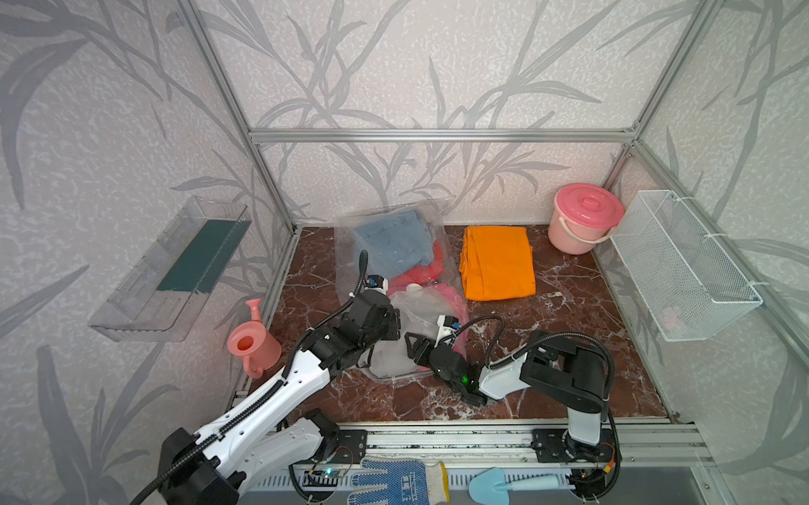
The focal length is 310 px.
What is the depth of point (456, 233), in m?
1.208
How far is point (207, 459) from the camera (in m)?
0.392
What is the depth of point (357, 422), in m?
0.795
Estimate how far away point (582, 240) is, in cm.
102.4
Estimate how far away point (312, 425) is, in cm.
64.1
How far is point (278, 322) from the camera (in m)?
0.967
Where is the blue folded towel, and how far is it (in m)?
(395, 242), 1.039 m
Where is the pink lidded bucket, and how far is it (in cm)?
(584, 215), 100.0 cm
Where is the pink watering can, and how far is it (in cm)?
(259, 347), 79.7 cm
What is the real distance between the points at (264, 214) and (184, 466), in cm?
86.5
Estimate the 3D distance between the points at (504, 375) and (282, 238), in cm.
100.5
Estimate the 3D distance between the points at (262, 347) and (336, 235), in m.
0.497
